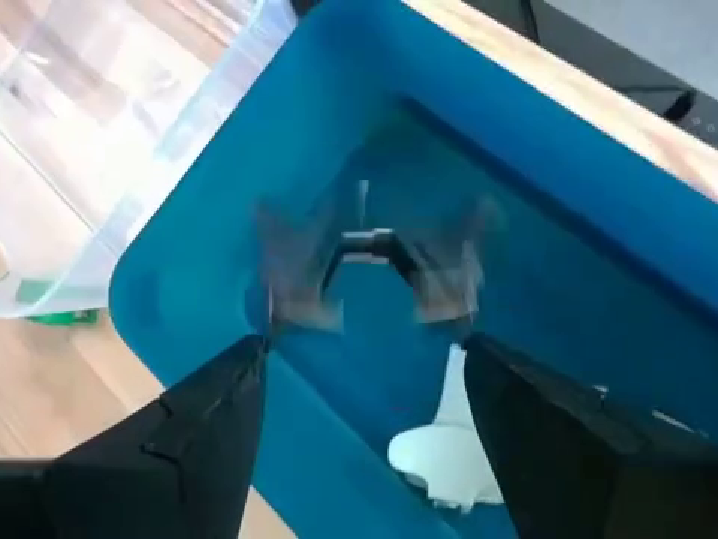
How far apart sideways are the gripper tips and the blue bin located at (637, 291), and in what direction? Answer: 3.5 inches to the right
remaining gripper advance to the blue bin? Answer: 1.8 inches
